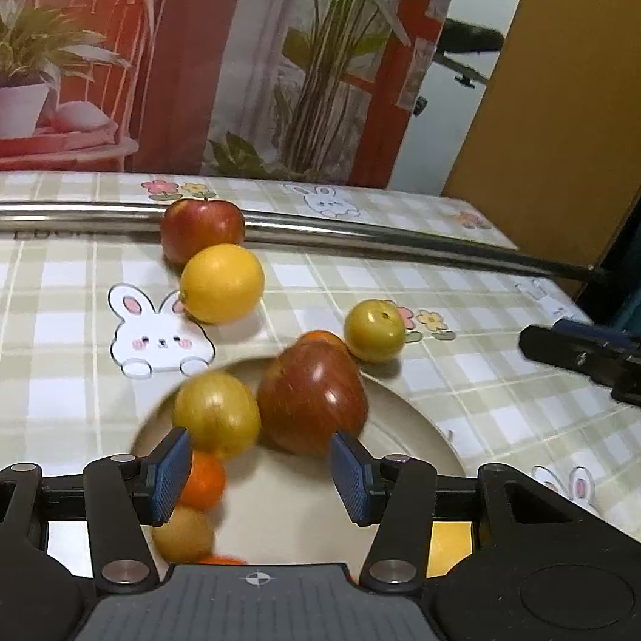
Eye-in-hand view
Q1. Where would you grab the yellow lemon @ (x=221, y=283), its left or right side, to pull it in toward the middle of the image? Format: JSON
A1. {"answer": "right"}

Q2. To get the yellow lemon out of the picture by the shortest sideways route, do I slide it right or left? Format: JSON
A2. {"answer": "left"}

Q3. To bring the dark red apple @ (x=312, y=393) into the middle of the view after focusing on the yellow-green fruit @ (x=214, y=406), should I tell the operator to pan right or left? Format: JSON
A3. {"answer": "right"}

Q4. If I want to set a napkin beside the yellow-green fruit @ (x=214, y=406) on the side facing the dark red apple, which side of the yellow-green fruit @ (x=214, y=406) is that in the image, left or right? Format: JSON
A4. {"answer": "right"}

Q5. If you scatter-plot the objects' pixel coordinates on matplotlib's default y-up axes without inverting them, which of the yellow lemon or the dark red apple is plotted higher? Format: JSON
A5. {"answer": "the dark red apple"}

